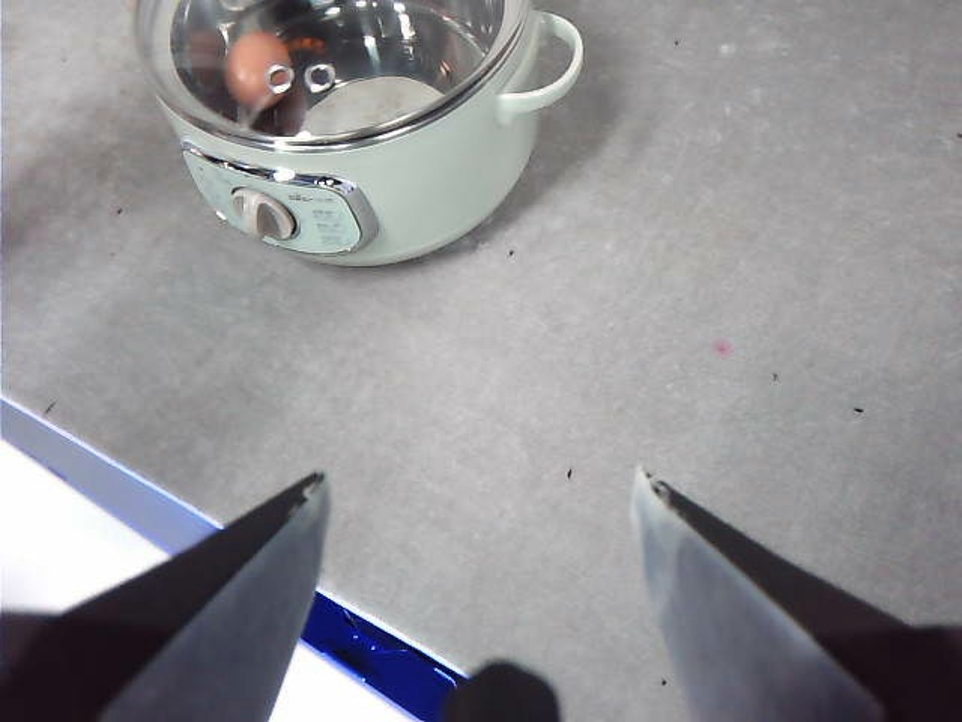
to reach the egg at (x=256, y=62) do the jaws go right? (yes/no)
No
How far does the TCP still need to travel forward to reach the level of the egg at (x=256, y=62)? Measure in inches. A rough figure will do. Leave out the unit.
15
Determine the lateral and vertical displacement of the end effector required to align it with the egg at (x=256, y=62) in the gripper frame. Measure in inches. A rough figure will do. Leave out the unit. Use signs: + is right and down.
[-6, -4]
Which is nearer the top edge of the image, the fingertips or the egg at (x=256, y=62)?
The egg at (x=256, y=62)
